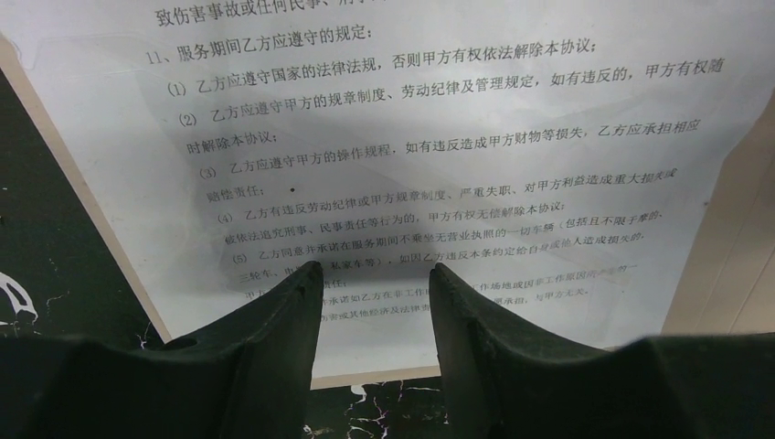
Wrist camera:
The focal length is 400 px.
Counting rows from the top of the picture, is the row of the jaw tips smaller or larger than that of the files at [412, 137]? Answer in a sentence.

The row number is larger for the jaw tips.

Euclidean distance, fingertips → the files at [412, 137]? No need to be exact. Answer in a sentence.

The gap between the jaw tips and the files at [412, 137] is about 2 inches.

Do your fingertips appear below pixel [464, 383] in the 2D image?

No.

